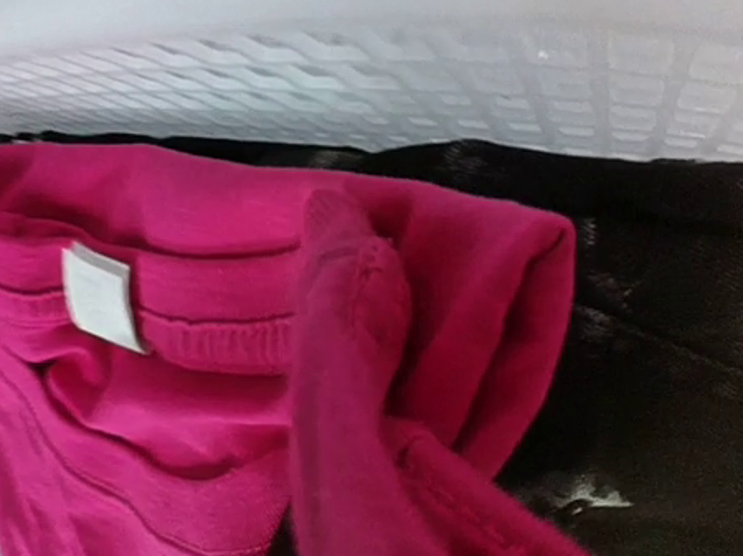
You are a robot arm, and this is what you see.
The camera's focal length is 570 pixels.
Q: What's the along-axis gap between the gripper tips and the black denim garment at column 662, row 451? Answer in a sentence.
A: Looking down the gripper's axis, the fingertips are behind the black denim garment at column 662, row 451 by 0.8 cm.
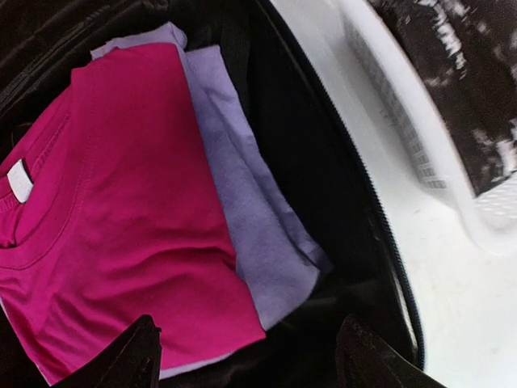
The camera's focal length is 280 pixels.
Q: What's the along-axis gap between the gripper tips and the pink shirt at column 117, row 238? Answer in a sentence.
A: Looking down the gripper's axis, the fingertips are behind the pink shirt by 5.8 cm.
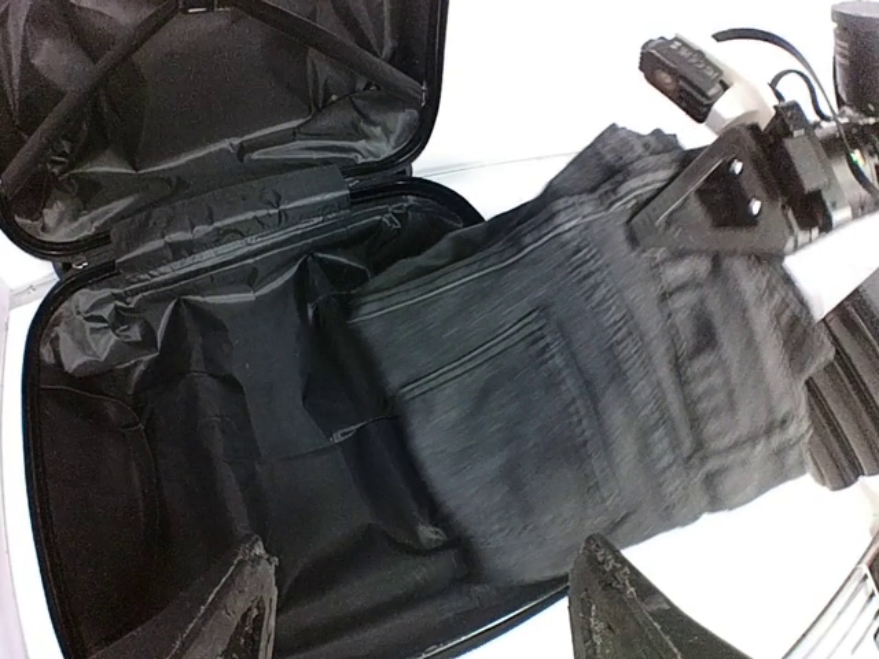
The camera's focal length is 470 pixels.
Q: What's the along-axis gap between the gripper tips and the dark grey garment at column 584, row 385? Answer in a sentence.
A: Looking down the gripper's axis, the fingertips are behind the dark grey garment at column 584, row 385 by 13.3 cm.
